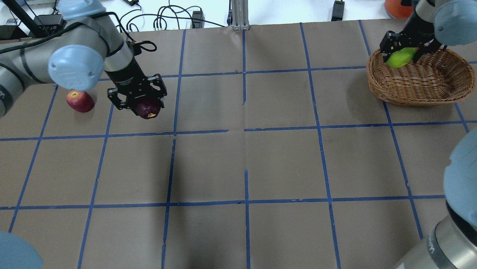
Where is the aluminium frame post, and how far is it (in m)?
(239, 8), 0.972 m
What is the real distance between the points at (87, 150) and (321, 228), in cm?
79.4
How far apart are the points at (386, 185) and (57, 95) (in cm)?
118.9
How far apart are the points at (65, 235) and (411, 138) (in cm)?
110.8
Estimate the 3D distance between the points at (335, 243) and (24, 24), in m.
1.570
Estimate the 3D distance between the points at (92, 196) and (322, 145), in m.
0.752
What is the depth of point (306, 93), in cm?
93.2
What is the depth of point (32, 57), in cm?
43.4
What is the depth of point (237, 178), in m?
0.819
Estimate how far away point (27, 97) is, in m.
0.991
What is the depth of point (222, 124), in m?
0.901
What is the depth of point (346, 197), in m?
0.774
